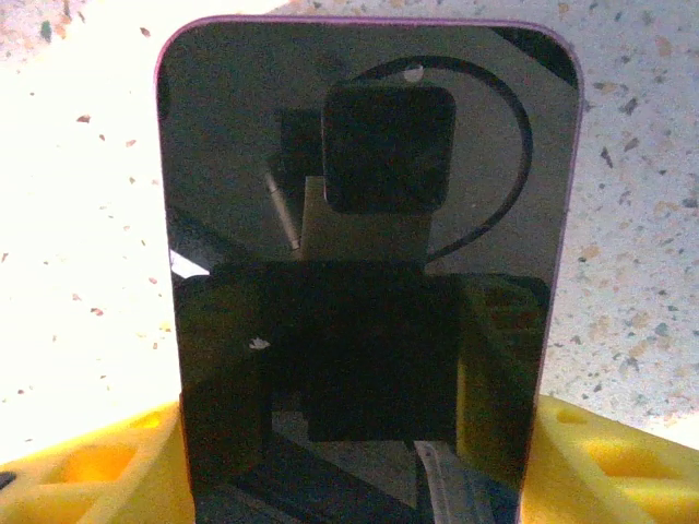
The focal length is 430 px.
Question: How wide do my fingers need to spread to hold the dark phone?
Answer: 0.022 m

Question: If I'm looking through this camera, how far away is the dark phone?
Answer: 0.071 m

